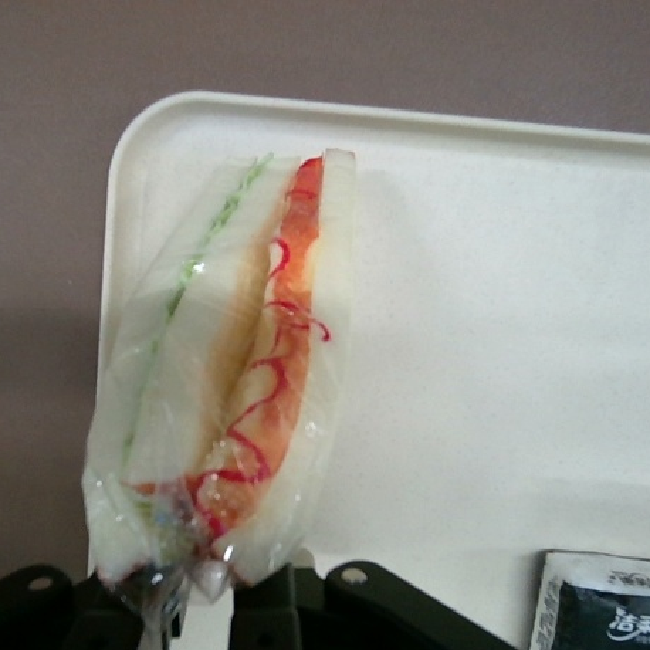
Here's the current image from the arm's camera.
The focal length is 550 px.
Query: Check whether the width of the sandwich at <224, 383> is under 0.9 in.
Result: No.
